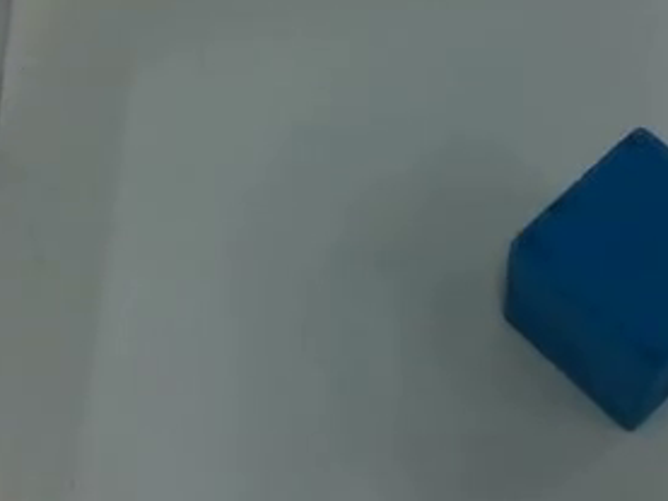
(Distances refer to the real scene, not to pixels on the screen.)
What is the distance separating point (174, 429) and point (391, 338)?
6.5 cm

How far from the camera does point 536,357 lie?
15.81 inches

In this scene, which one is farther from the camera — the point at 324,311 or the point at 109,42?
the point at 109,42

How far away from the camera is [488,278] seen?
1.356 ft

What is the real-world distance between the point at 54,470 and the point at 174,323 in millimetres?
52

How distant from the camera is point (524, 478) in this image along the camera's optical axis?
387 millimetres

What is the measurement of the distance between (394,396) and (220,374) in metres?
0.048

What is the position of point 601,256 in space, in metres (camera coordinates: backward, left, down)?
(-0.359, -0.066, 0.001)

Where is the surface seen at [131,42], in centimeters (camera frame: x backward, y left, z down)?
(-45.4, 6.1, -6.3)

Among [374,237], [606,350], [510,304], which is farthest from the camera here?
[374,237]

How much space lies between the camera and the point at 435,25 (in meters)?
0.451

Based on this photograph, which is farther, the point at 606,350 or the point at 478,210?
the point at 478,210

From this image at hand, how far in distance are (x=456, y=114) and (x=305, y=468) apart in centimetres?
11.8

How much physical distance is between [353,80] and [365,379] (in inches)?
3.79

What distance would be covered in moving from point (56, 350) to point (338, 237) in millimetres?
85

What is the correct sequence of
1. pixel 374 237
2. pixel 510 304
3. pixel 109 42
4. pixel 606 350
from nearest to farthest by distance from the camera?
pixel 606 350 → pixel 510 304 → pixel 374 237 → pixel 109 42

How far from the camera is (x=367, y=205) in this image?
425 millimetres

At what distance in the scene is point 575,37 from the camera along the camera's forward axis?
1.468ft

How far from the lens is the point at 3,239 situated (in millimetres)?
426

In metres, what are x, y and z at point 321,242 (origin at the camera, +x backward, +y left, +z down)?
(-0.421, 0.003, -0.002)

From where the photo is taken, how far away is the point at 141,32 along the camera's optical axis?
455 millimetres

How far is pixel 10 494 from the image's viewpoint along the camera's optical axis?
1.284 ft

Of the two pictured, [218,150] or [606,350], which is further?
[218,150]
